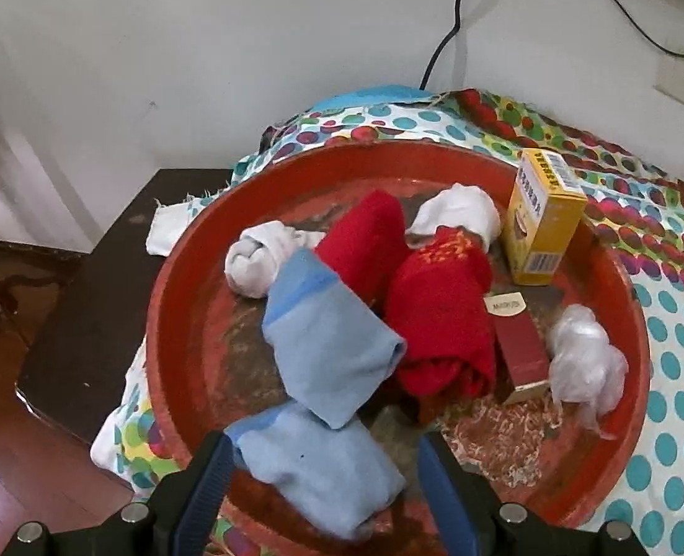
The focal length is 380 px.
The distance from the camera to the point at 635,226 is 30.6 cm.
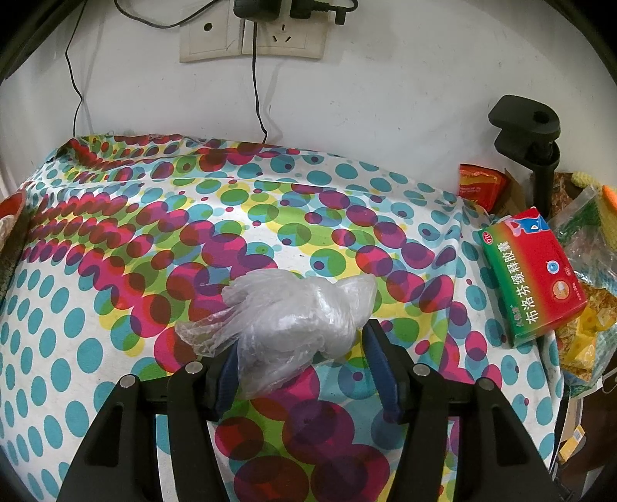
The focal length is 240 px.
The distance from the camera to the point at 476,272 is 17.2 cm.
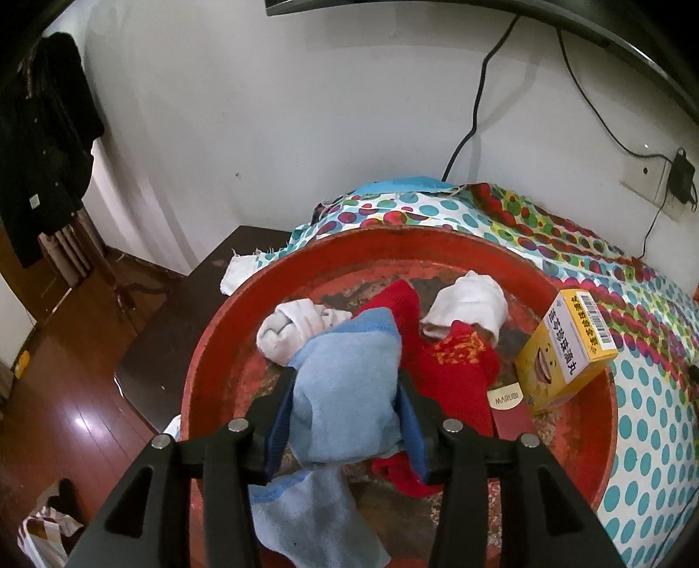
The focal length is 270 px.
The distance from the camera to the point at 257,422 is 7.6 cm.
